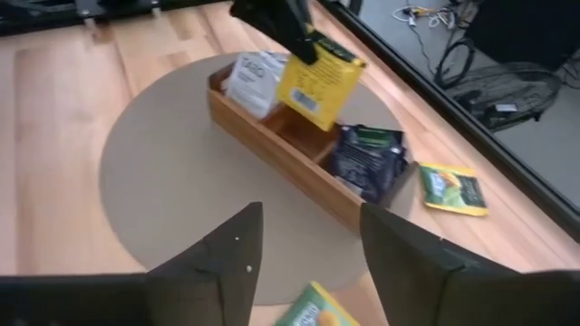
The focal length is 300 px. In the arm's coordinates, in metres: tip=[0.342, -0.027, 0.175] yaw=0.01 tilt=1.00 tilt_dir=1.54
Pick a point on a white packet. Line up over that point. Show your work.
White packet: at (256, 81)
Where the gripper would land: (287, 312)
Offset right in the picture ~ -0.041 m
Offset up in the picture ~ 0.224 m
Picture right, in the arm's axes = (cos(yaw), sin(yaw)) = (cos(0.01), sin(0.01)) = (1.000, 0.010)
Picture up, in the arm's axes = (-sin(yaw), cos(yaw)) = (-0.010, 1.000)
Move = offset right * picture right + offset up * picture up = -0.041 * (1.000, 0.010) + 0.224 * (-0.010, 1.000) = (-0.043, 0.224) m
Goal = tip + move = (0.342, -0.027) + (-0.043, 0.224) = (0.299, 0.197) m
Distance to move = sqrt((-0.043)**2 + 0.224**2) = 0.228 m
Lined up already (within 0.02 m)? 0.228 >= 0.02, so no
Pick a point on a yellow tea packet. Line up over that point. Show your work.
Yellow tea packet: at (319, 81)
Where the gripper would land: (287, 312)
Offset right in the picture ~ 0.021 m
Offset up in the picture ~ 0.168 m
Picture right, in the arm's axes = (cos(yaw), sin(yaw)) = (cos(0.01), sin(0.01)) = (1.000, 0.010)
Picture up, in the arm's axes = (-sin(yaw), cos(yaw)) = (-0.010, 1.000)
Move = offset right * picture right + offset up * picture up = 0.021 * (1.000, 0.010) + 0.168 * (-0.010, 1.000) = (0.019, 0.168) m
Goal = tip + move = (0.342, -0.027) + (0.019, 0.168) = (0.361, 0.141) m
Distance to move = sqrt(0.019**2 + 0.168**2) = 0.169 m
Lined up already (within 0.02 m)? 0.169 >= 0.02, so no
